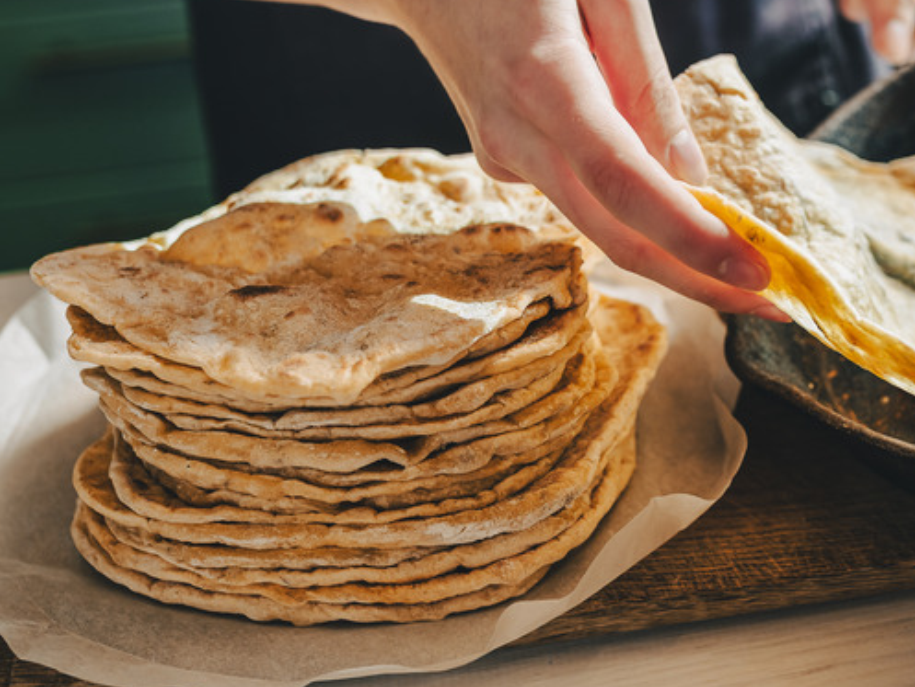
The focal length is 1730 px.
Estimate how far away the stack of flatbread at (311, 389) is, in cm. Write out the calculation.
Edge pixels: (68, 346), (666, 346)
Real span ~ 19.4 cm
Span in the image = 666 - 68 = 598 px
Depth = focal length * real span / span in the image = 1730 * 19.4 / 598 = 56.1 cm
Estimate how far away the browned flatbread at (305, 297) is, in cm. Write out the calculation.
Edge pixels: (30, 272), (581, 297)
Real span ~ 17.7 cm
Span in the image = sqrt((581 - 30)**2 + (297 - 272)**2) = 552 px
Depth = focal length * real span / span in the image = 1730 * 17.7 / 552 = 55.5 cm
